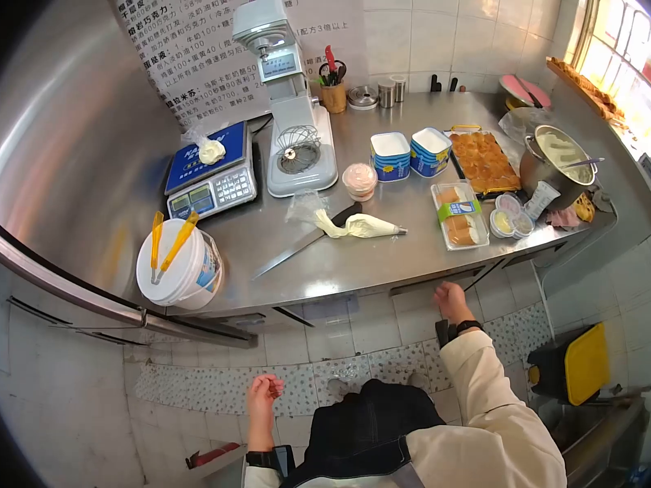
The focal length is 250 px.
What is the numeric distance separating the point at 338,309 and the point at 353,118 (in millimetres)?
958

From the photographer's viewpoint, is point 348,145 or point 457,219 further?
point 348,145

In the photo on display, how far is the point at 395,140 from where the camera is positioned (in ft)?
2.146

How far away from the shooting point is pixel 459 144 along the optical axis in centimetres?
70.2

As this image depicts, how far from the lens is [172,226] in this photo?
0.595 m

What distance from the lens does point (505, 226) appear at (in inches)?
21.66

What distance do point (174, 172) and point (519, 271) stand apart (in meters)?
1.836

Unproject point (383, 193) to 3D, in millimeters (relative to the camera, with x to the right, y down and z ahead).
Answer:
(189, -165, 790)

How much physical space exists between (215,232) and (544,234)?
104.2 centimetres

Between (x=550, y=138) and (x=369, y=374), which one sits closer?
(x=550, y=138)

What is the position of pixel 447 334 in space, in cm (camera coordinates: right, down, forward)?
(24.6, 18.6, 44.4)

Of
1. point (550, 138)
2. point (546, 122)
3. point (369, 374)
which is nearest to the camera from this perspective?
point (550, 138)

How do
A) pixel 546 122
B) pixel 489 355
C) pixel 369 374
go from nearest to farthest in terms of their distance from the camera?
pixel 489 355 < pixel 546 122 < pixel 369 374

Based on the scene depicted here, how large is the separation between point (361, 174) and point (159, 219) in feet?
1.861

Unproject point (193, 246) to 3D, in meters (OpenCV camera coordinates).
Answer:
(-0.322, 0.005, 0.549)

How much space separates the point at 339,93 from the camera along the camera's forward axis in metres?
0.827

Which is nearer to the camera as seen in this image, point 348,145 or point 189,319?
point 189,319

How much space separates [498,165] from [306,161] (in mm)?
627

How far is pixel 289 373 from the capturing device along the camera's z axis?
1.216 metres

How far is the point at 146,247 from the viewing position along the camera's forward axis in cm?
56.6

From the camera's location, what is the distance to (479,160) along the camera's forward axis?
66.9 cm

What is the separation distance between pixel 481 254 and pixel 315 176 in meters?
0.524

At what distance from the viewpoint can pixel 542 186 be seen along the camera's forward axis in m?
0.459
